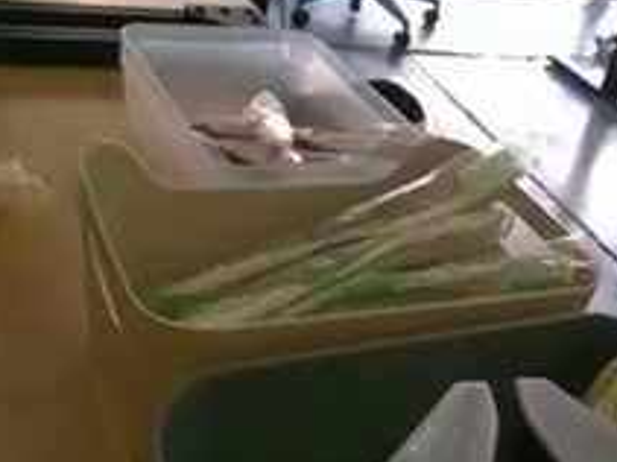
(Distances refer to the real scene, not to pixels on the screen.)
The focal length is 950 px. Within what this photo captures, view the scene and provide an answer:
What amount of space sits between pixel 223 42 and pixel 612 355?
34.1 cm

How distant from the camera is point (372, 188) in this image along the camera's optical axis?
449 millimetres

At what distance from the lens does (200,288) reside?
42.0 cm

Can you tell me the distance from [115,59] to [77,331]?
31.2 cm

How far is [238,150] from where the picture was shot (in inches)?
19.90

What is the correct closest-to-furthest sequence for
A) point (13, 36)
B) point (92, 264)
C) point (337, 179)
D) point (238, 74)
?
point (92, 264) → point (337, 179) → point (238, 74) → point (13, 36)

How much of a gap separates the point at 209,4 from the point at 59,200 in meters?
0.31

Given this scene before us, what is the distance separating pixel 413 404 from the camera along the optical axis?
336 millimetres

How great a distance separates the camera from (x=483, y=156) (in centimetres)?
43.6

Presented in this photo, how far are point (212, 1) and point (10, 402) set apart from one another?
48.3cm

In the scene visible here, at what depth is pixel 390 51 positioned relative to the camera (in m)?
3.33

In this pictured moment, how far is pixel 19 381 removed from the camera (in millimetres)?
396

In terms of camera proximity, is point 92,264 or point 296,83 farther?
point 296,83

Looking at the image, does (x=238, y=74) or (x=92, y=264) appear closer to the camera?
(x=92, y=264)

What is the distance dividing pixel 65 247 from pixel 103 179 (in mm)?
98

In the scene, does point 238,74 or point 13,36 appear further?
point 13,36

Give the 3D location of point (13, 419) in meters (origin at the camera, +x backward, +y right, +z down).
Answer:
(-0.375, -0.110, 0.072)

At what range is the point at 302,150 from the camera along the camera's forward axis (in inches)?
19.67

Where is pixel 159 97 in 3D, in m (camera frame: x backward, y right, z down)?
(-0.506, -0.075, -0.068)

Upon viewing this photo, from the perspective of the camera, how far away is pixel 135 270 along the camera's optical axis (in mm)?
426

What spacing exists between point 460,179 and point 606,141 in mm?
2689

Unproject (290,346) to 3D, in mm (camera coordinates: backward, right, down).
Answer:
(-320, -5, 39)

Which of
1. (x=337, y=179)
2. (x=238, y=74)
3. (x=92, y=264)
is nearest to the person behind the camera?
(x=92, y=264)
